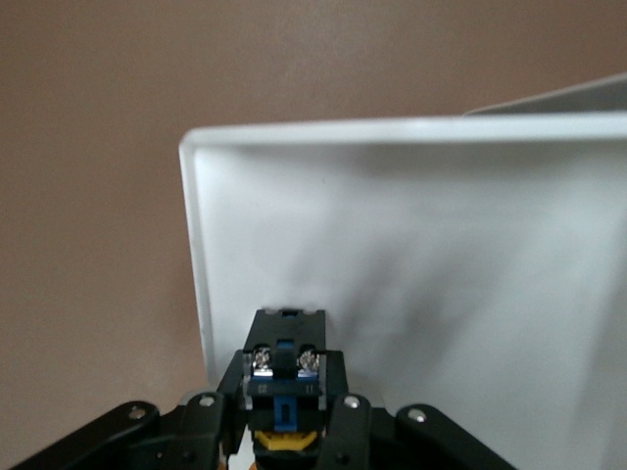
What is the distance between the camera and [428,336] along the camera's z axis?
0.535 feet

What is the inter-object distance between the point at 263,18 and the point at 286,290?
0.269 metres

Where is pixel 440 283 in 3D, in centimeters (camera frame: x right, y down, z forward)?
(5.1, 1.9, 15.4)

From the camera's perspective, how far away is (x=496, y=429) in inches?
6.85

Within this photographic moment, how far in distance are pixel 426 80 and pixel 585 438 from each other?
280 millimetres

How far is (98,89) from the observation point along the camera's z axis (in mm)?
348

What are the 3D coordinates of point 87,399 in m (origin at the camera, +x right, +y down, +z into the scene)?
(-0.270, 0.192, 0.444)

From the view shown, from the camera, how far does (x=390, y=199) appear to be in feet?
0.457

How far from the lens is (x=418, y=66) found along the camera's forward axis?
32.8cm

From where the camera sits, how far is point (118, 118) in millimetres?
354

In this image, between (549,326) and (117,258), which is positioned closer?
(549,326)

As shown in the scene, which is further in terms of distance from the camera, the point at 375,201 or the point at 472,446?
the point at 375,201

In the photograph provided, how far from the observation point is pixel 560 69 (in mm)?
322

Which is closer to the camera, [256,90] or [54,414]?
[256,90]

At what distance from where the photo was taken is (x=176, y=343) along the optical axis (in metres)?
0.417

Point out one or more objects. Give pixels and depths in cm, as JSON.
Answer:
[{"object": "button", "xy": [285, 397], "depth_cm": 13.0}]

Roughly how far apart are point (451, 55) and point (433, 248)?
0.814ft

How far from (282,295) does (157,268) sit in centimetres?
27.7
